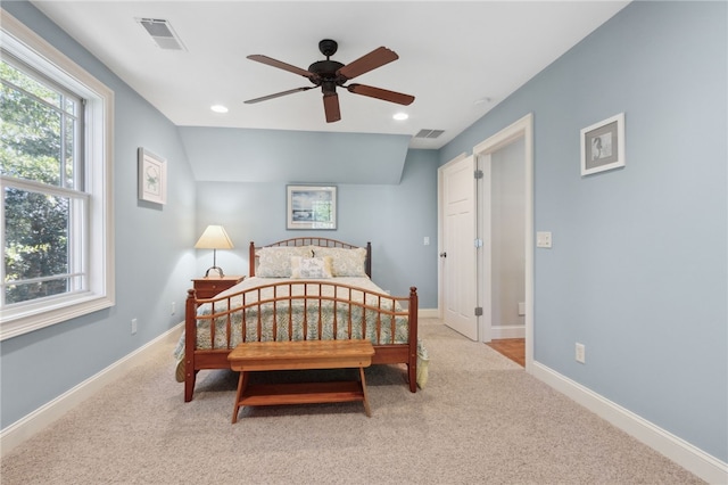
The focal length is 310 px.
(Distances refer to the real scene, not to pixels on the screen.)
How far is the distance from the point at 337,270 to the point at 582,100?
283cm

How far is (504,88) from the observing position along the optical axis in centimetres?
279

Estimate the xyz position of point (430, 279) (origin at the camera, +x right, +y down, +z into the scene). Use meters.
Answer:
(1.01, 0.56, 4.68)

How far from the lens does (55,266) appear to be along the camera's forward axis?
7.16ft

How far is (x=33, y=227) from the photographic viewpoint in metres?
2.00

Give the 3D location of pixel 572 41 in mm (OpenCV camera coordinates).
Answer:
(1450, -1395, 2143)

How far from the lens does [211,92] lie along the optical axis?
2867 millimetres

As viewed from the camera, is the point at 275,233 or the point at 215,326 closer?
the point at 215,326

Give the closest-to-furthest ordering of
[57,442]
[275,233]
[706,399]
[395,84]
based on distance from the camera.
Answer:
1. [706,399]
2. [57,442]
3. [395,84]
4. [275,233]

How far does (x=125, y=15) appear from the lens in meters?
1.89

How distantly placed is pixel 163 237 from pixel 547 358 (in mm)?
3948

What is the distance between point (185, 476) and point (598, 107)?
3172mm

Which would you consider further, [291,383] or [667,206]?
[291,383]

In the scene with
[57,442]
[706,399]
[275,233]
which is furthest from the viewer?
[275,233]

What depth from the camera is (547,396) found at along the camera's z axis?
89.1 inches

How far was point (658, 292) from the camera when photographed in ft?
5.52

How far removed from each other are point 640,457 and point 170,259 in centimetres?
429

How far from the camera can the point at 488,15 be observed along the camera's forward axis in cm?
187

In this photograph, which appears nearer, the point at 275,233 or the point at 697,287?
the point at 697,287

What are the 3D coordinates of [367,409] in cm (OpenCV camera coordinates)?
(3, 106, 197)

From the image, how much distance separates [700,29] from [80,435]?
3.95m

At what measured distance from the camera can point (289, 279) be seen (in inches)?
139

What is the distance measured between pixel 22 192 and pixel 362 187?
343cm
